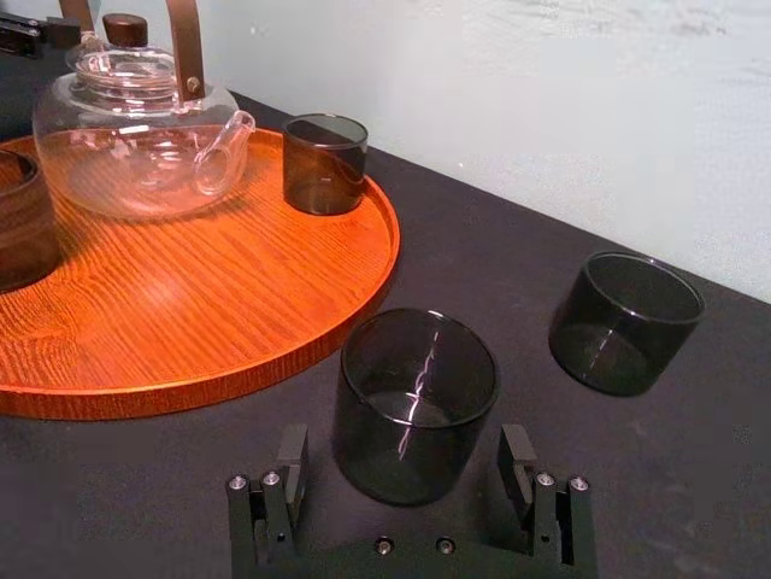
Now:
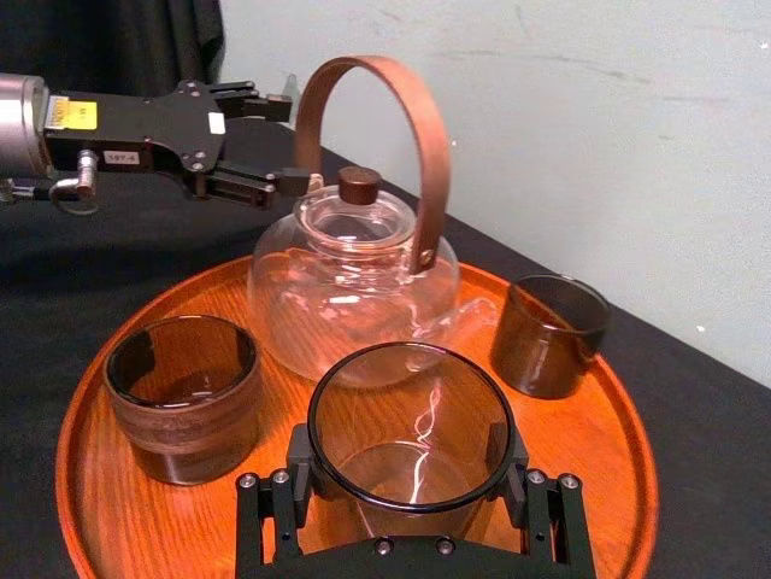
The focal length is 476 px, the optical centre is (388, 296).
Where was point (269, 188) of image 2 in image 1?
[33, 33]
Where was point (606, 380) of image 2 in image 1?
[376, 197]
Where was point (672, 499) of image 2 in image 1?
[419, 264]
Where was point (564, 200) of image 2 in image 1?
[348, 71]
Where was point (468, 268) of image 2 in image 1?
[266, 132]
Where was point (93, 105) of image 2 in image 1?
out of view
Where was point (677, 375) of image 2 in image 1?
[439, 196]
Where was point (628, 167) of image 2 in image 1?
[389, 32]
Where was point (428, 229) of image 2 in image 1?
[187, 57]
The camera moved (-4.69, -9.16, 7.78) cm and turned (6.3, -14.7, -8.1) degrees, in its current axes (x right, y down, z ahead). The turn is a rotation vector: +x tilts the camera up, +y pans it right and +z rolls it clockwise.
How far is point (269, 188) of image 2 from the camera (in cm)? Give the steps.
In image 1: (33, 33)
Lens distortion: small
Corrected for the turn = (33, 33) rotated by (-6.3, 14.7, 8.1) degrees = (236, 94)
Disparity in y = 94 - 188 = -94 px
Pixels from centre = 94 - 296 = -202 px
Depth = (focal length · move down - pixels from centre · move ahead) / disparity = (476 · (-9.16) - (-202) · 7.78) / (-94) = (-4360.16 - (-1571.56)) / (-94) = -2788.6 / (-94) = 29.7 cm
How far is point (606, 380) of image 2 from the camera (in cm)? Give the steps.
In image 1: (376, 197)
Lens distortion: small
Corrected for the turn = (376, 197) rotated by (-6.3, 14.7, 8.1) degrees = (510, 257)
Disparity in y = 257 - 380 = -123 px
Pixels from centre = 257 - 296 = -39 px
Depth = (focal length · move down - pixels from centre · move ahead) / disparity = (476 · (-9.16) - (-39) · 7.78) / (-123) = (-4360.16 - (-303.42)) / (-123) = -4056.74 / (-123) = 33.0 cm
